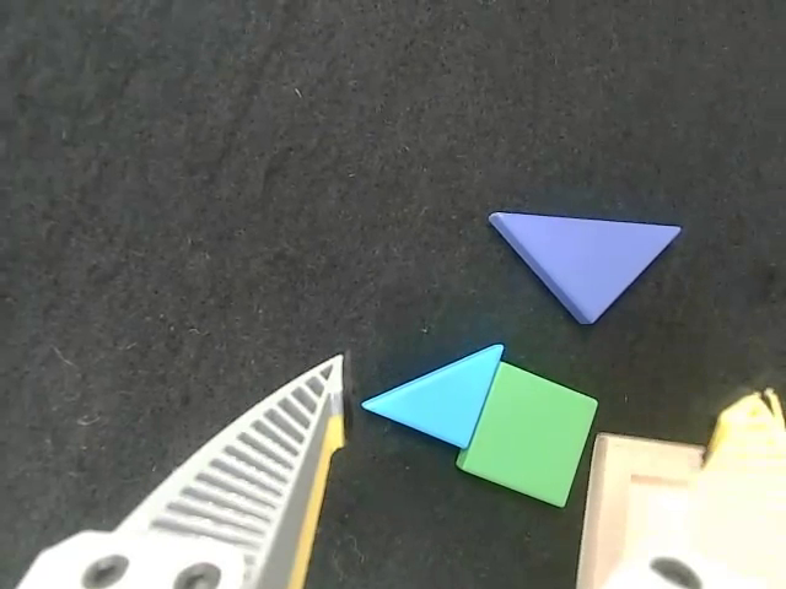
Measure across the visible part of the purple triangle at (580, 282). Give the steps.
Actual span ≈ 3.3 cm
Opposite edges: (577, 321), (585, 218)
Span in pixels = sqrt((585 - 577)^2 + (321 - 218)^2) = 103 px
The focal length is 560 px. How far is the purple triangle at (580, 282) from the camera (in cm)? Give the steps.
Depth = focal length * actual span / span in pixels = 560 * 3.3 / 103 = 17.9 cm
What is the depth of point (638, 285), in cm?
18.8
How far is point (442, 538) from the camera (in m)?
0.171
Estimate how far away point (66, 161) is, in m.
0.163
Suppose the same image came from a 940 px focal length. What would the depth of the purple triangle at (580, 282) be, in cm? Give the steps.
Depth = focal length * actual span / span in pixels = 940 * 3.3 / 103 = 30.1 cm
